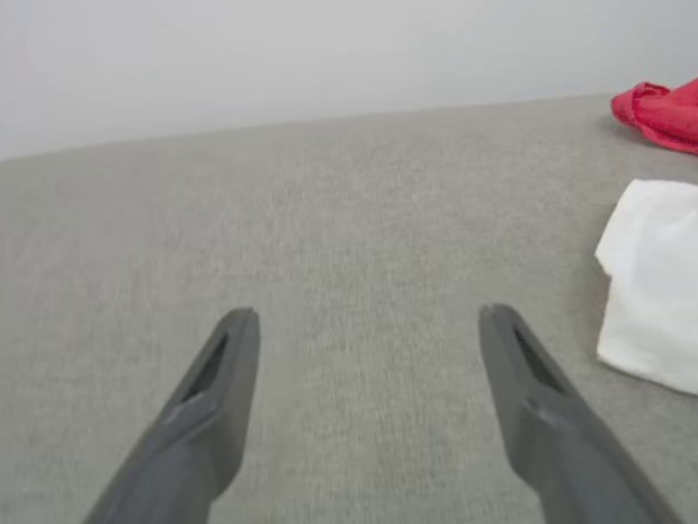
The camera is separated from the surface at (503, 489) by 17.8 centimeters.
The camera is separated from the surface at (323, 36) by 49.2 centimeters.
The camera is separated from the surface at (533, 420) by 7.8 centimeters.
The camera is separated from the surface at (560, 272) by 24.3 centimeters.
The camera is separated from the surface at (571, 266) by 24.6 centimeters.
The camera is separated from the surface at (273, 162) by 35.5 centimeters.
